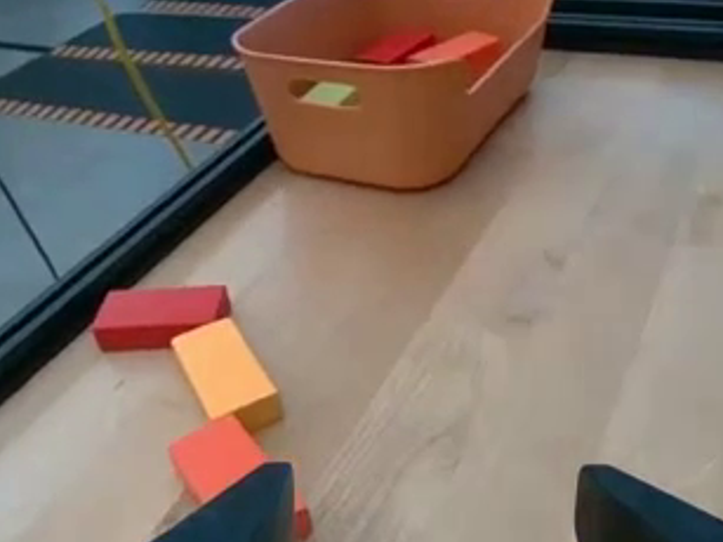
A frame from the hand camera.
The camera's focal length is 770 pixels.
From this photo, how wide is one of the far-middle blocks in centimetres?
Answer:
3
